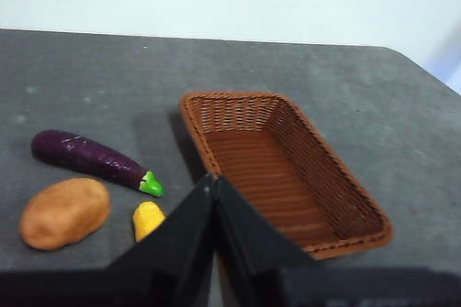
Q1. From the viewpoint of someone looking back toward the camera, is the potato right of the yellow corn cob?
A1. yes

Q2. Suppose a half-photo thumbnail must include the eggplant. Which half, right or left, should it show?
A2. left

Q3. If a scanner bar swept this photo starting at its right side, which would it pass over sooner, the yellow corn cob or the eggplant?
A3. the yellow corn cob

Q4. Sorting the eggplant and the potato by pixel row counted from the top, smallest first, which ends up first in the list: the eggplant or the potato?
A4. the eggplant

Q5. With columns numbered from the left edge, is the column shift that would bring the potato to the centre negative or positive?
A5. positive

